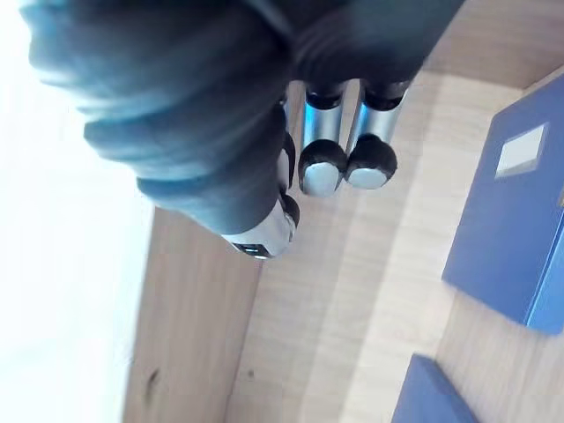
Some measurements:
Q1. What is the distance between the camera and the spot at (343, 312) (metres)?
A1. 0.466m

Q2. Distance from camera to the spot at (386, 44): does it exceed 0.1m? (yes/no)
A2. no

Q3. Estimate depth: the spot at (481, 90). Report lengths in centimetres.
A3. 41.4cm

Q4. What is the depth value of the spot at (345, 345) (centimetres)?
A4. 46.8cm

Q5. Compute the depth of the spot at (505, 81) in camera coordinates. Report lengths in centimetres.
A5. 39.4cm

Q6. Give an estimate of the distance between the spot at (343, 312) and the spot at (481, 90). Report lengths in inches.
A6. 16.7in

